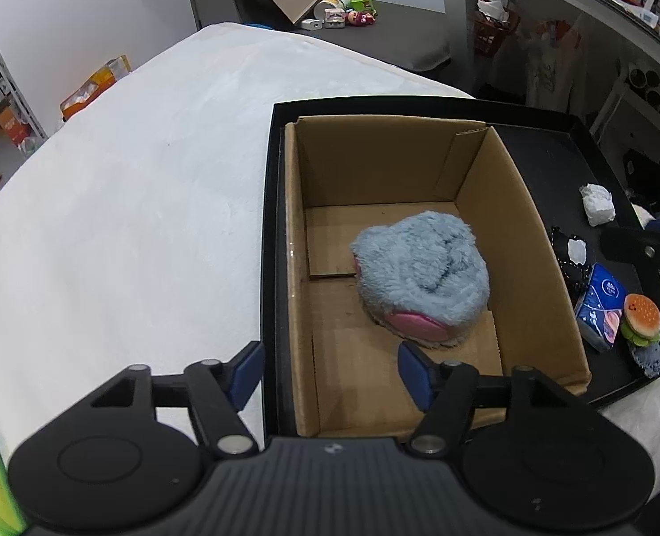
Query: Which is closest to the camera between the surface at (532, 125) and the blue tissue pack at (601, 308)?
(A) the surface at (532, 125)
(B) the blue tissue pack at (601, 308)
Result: (B)
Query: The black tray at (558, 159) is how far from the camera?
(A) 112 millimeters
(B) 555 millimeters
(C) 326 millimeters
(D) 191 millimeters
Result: (C)
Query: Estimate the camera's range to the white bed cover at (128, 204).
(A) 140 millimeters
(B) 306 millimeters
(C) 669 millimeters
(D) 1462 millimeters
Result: (B)
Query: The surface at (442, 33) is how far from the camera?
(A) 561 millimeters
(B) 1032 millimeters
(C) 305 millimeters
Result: (A)
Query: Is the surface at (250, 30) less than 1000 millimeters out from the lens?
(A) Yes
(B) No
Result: (A)
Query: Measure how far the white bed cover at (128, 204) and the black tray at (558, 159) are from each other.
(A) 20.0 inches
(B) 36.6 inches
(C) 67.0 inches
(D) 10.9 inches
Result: (A)
